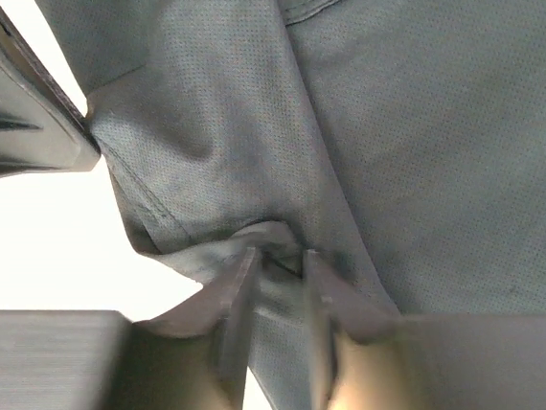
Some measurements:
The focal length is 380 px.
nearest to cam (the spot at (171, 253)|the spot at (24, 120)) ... The spot at (24, 120)
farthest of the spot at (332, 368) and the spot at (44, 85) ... The spot at (44, 85)
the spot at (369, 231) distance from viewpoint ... 15.1 cm
